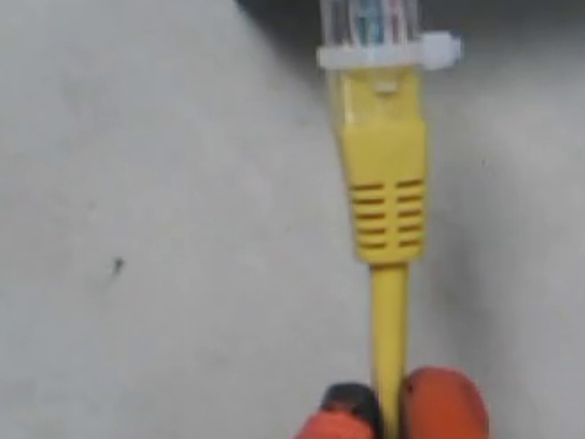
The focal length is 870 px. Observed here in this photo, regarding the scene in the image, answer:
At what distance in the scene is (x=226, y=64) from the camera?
0.147m

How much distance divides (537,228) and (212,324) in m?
0.059

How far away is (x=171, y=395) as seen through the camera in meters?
0.153

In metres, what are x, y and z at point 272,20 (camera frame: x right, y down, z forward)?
(-0.003, -0.033, 0.146)

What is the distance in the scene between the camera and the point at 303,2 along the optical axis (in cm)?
14.6

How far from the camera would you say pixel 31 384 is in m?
0.152

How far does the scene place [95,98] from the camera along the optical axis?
0.481 ft

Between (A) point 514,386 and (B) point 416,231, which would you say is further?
(A) point 514,386

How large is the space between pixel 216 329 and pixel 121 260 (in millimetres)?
20

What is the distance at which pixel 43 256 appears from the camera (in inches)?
5.89

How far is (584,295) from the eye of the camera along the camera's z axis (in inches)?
6.05

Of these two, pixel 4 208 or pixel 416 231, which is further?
pixel 4 208

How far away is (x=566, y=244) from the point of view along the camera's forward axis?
0.500ft

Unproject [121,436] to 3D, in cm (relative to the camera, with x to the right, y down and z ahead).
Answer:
(-2.9, 3.7, 15.4)

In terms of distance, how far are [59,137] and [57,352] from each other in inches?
1.41

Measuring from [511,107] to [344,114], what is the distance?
0.053 m

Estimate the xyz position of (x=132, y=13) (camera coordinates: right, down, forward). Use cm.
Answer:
(-2.6, -3.3, 14.5)

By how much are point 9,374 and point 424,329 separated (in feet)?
0.229

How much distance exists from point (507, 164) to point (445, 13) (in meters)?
0.028

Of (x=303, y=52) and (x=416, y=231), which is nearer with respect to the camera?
(x=416, y=231)

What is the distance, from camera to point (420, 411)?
10.4 centimetres
